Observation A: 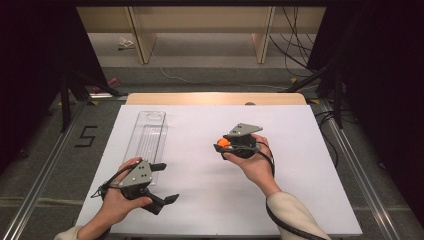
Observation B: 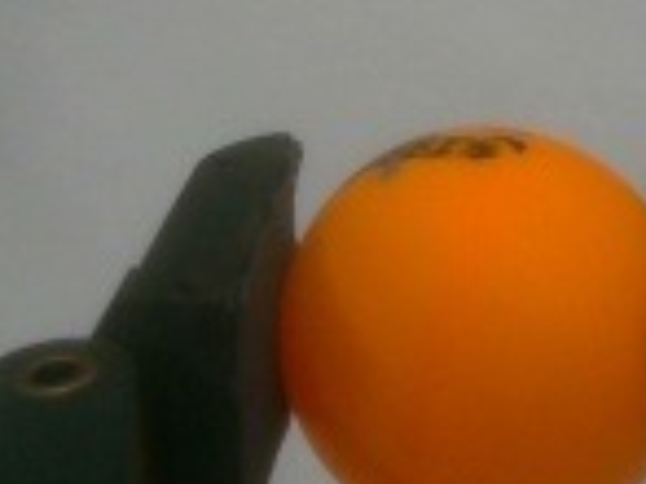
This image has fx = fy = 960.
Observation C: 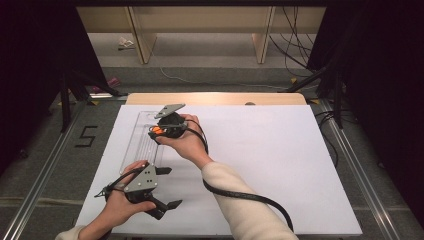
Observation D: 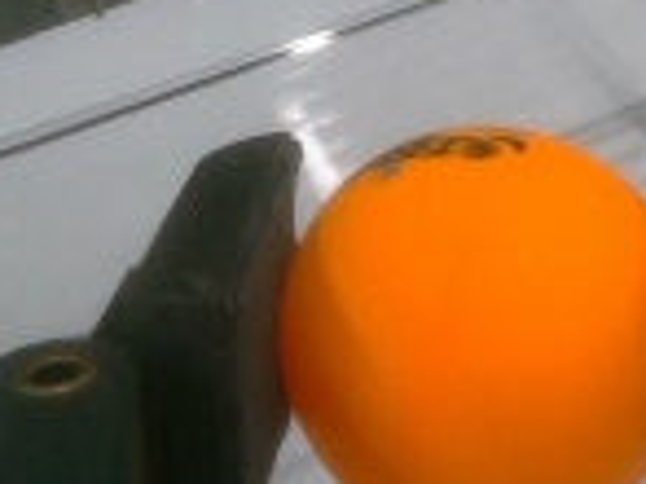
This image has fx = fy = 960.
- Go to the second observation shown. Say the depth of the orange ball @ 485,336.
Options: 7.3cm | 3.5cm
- 7.3cm
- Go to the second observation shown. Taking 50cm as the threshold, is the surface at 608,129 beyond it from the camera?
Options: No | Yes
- No
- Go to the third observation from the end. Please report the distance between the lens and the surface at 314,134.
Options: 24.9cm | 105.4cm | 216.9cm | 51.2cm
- 24.9cm
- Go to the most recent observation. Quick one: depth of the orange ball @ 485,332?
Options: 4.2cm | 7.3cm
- 7.3cm
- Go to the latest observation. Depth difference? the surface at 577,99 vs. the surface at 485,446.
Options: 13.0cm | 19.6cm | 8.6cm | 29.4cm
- 19.6cm
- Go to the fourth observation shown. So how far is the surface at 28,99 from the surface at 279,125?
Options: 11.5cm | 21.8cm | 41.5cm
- 11.5cm
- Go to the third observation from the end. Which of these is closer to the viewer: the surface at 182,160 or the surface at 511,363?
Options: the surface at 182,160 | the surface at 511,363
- the surface at 511,363
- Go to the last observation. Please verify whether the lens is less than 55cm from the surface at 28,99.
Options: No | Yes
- Yes
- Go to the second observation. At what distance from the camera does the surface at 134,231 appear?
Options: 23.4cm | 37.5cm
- 23.4cm
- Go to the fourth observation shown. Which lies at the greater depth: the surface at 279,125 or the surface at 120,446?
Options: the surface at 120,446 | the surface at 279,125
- the surface at 279,125
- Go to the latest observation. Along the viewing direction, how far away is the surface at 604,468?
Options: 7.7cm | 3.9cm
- 7.7cm
